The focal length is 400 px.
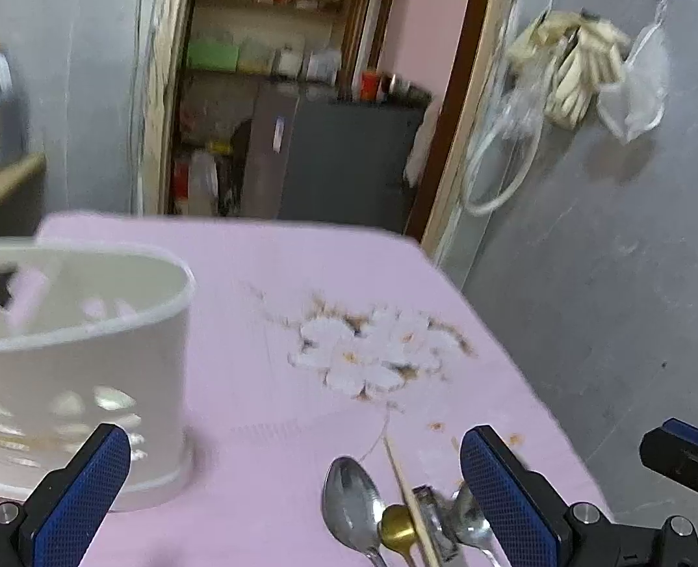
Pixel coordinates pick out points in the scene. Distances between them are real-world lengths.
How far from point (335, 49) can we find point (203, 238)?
1.85 meters

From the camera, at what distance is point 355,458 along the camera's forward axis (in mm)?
241

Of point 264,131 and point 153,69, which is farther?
point 264,131

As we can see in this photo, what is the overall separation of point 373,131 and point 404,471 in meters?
1.14

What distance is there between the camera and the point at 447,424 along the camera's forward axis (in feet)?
0.93

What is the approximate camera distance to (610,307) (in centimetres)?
67.0

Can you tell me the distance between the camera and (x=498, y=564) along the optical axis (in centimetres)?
19.1

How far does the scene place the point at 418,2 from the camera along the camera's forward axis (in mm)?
1358

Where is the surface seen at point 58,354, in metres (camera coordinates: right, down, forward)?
(-0.097, 0.022, 0.107)

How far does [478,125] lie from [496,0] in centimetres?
33.8

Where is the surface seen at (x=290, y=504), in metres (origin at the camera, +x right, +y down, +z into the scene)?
(-0.031, 0.125, 0.202)

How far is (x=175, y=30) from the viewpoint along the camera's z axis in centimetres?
59.0

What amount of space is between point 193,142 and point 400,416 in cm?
185.7

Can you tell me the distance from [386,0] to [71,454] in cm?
205.4

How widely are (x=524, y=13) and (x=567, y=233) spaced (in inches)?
21.42

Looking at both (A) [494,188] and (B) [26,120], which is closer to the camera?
(B) [26,120]

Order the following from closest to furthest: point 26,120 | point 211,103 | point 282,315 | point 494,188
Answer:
point 282,315 < point 26,120 < point 494,188 < point 211,103

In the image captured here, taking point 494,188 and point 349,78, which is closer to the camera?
point 494,188

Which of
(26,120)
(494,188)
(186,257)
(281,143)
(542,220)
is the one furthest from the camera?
(281,143)

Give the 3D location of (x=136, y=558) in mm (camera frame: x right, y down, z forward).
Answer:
(-103, 138, 145)

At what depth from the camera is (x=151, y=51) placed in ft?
1.93

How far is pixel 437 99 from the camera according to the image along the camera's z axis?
4.117ft

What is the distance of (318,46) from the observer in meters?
1.87
